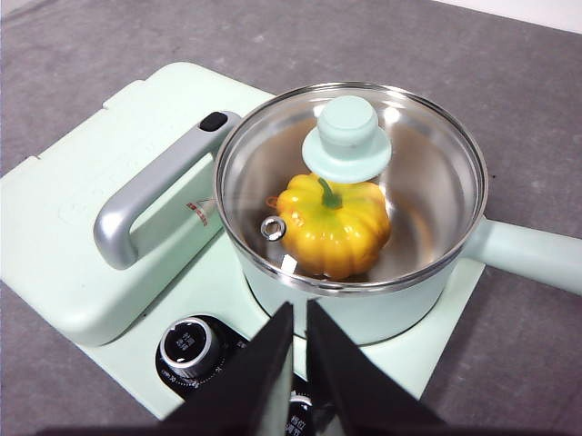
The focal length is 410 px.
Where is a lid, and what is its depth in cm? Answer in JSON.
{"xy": [431, 186], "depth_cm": 26.0}
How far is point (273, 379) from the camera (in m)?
0.082
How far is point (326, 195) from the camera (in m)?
0.273
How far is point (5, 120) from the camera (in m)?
0.528
